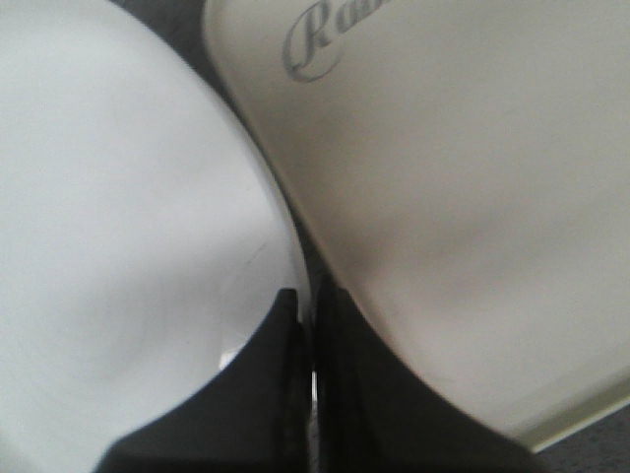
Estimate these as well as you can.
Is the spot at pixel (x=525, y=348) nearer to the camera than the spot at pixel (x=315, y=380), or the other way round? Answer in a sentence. Comparing the spot at pixel (x=315, y=380) with the spot at pixel (x=525, y=348), the nearer to the camera is the spot at pixel (x=315, y=380).
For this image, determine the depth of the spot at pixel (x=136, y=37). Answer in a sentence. The depth at the spot at pixel (x=136, y=37) is 14.4 cm.
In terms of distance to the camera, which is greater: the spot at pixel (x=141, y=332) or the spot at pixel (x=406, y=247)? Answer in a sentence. Ranking the spot at pixel (x=141, y=332) and the spot at pixel (x=406, y=247) by depth, the farther comes out as the spot at pixel (x=406, y=247).
